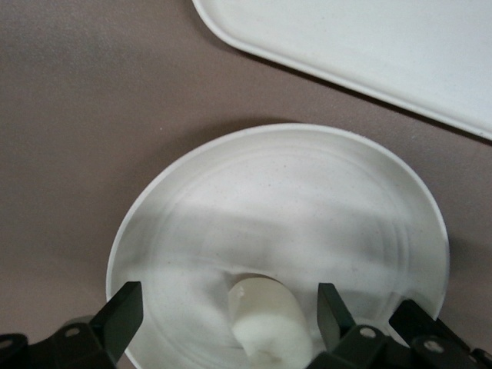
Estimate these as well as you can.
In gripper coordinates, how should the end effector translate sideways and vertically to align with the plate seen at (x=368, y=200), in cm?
right: 8.4, up: 5.3
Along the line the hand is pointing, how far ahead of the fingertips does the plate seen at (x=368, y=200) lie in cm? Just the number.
2.2
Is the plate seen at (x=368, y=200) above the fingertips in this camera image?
yep
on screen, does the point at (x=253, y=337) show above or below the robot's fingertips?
below
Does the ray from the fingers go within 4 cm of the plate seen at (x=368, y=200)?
nope
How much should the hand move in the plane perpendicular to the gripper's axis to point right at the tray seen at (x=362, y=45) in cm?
right: 7.0, up: 13.7
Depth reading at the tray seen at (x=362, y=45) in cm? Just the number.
15.4
